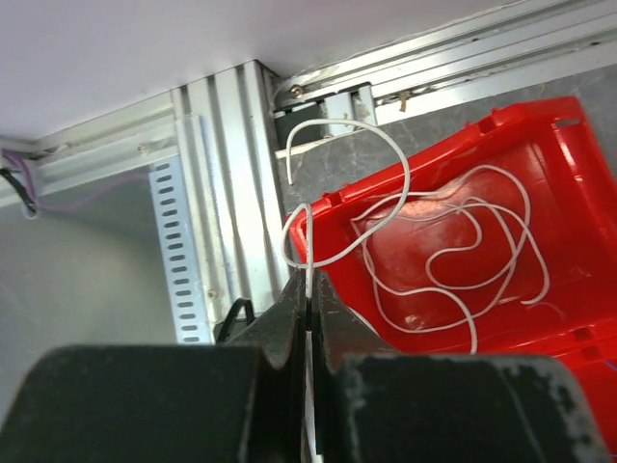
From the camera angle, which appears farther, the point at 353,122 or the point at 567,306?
the point at 353,122

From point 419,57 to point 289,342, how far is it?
285 mm

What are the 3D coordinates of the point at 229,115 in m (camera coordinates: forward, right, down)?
(0.327, -0.073, -0.101)

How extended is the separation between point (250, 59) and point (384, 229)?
177mm

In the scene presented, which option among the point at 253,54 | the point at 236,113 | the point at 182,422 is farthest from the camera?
the point at 236,113

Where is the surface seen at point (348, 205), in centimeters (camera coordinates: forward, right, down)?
(22.3, 2.0, -1.6)

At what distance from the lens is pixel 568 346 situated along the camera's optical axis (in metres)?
0.18

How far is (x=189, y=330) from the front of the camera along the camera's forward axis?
353mm

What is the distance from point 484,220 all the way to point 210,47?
0.24m

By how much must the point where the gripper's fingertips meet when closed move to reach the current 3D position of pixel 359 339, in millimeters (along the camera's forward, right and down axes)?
(-66, 12, 4)

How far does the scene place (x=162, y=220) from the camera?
35.7 cm

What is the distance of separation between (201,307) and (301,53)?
23.8 cm

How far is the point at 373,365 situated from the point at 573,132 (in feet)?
0.77

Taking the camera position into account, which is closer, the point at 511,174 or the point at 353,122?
the point at 511,174

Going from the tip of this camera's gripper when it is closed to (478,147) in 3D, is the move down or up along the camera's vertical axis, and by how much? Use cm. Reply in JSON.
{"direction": "up", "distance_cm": 6.5}

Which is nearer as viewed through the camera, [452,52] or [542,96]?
[542,96]

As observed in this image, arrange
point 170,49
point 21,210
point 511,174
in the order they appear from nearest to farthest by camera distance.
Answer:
point 511,174 → point 170,49 → point 21,210

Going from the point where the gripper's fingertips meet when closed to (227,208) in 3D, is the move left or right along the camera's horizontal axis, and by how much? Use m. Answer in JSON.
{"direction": "left", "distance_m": 0.074}

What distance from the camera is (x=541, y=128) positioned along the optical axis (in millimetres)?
219

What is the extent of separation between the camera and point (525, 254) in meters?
0.25

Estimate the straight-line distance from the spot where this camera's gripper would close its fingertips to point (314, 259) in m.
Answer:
0.08

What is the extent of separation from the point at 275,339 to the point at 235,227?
0.26 metres

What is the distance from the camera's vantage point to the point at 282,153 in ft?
1.03

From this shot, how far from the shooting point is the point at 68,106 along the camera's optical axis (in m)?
0.34

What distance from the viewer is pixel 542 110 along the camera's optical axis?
0.646ft

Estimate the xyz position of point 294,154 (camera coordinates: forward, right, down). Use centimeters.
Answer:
(31.1, -1.6, -6.4)

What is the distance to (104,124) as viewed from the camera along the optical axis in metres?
0.38
